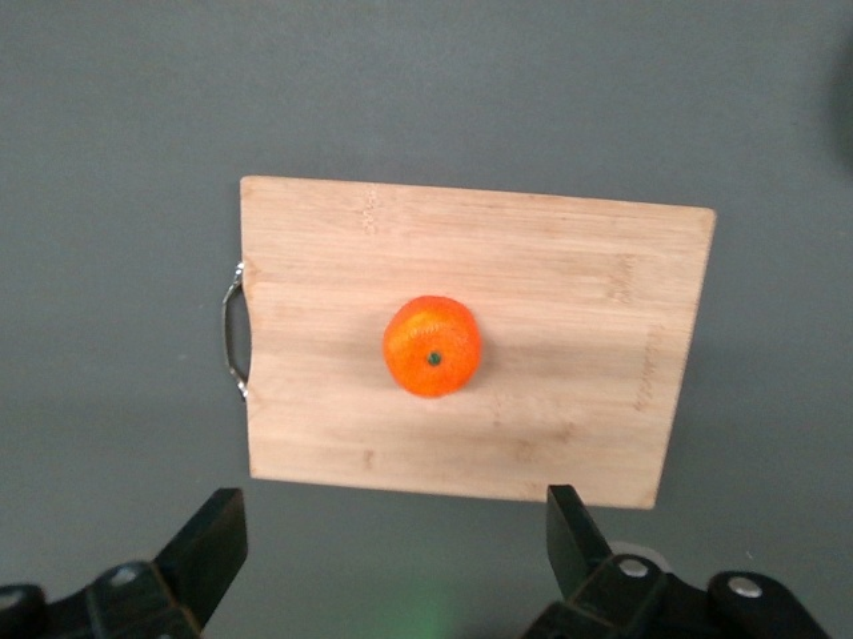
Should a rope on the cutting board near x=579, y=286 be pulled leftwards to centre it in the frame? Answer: yes
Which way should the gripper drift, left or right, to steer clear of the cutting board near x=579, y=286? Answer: left
